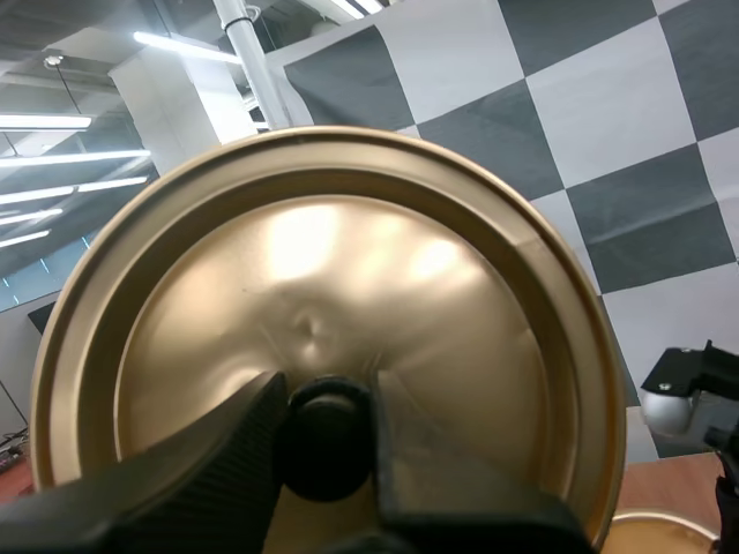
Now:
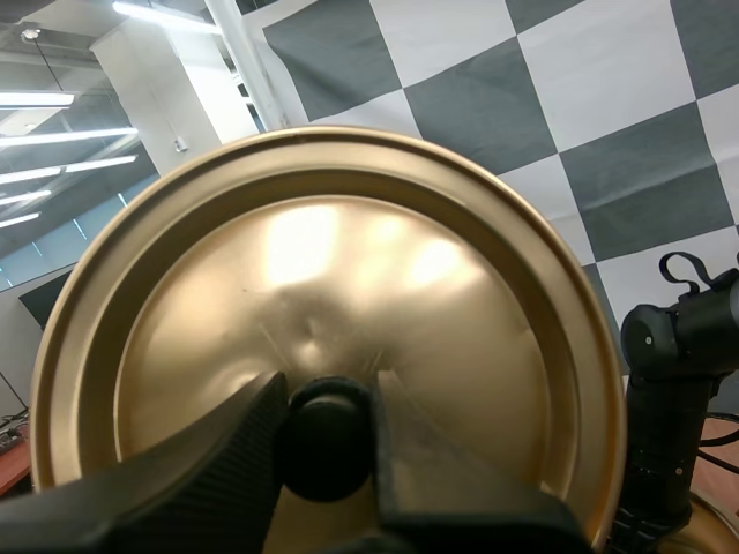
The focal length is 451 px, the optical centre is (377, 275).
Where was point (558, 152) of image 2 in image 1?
[565, 188]
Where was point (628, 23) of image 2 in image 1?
[631, 69]
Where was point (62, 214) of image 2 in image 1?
[72, 232]
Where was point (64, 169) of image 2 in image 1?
[76, 188]
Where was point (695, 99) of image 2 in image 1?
[696, 141]
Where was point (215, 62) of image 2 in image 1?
[228, 88]
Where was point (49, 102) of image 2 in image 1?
[66, 124]
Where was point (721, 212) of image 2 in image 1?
[722, 249]
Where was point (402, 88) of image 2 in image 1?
[415, 124]
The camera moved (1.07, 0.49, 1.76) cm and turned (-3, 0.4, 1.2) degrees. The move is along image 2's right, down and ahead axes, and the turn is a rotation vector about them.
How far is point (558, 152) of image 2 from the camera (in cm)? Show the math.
Same point in image 1: (565, 188)
Lens distortion: small
With the camera's turn undone = (565, 188) rotated by (3, -0.4, -1.2) degrees = (561, 160)
Shift in y = 160 − 152 = 8 px, too small to triangulate
Depth ≈ 56.6 cm
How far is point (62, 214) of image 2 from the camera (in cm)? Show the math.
Same point in image 1: (72, 232)
Lens distortion: small
With the camera's turn undone = (72, 232) rotated by (3, -0.4, -1.2) degrees = (64, 214)
Shift in x = 64 − 62 = 2 px, too small to triangulate
Depth ≈ 449.6 cm
